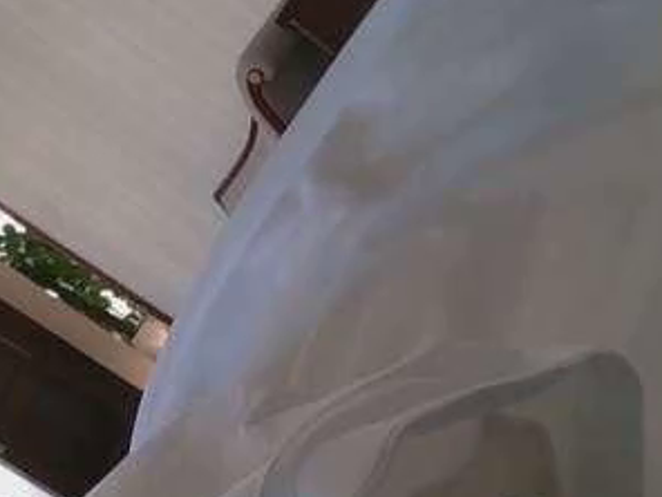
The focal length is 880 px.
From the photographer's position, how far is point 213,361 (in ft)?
1.794

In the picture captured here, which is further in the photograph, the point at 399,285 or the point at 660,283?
the point at 399,285

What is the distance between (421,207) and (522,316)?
0.414 ft

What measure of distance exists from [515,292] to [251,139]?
149.68 inches

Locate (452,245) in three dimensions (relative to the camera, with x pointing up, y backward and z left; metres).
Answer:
(0.001, -0.417, -0.056)

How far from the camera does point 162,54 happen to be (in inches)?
158.35

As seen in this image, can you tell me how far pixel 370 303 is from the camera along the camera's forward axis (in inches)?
17.21

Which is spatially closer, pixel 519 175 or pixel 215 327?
pixel 519 175

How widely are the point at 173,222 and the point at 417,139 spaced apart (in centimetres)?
414.6

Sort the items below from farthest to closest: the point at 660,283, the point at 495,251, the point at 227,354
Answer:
the point at 227,354, the point at 495,251, the point at 660,283

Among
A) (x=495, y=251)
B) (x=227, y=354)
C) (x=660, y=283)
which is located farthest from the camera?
(x=227, y=354)

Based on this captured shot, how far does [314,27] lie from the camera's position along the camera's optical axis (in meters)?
3.276

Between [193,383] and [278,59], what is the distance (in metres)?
2.781

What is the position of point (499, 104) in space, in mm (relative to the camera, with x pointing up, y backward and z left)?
(74, -470, -86)

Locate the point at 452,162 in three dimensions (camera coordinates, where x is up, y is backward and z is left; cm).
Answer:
(4.4, -46.7, -6.2)

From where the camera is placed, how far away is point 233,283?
592 millimetres

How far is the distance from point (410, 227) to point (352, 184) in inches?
3.65

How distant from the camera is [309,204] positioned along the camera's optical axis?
571 mm

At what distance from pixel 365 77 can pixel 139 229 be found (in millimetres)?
4127

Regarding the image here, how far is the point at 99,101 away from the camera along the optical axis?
4.239 m

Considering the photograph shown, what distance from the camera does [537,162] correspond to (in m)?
0.410

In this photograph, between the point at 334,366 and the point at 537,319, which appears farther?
the point at 334,366

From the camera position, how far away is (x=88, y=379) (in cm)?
535.0
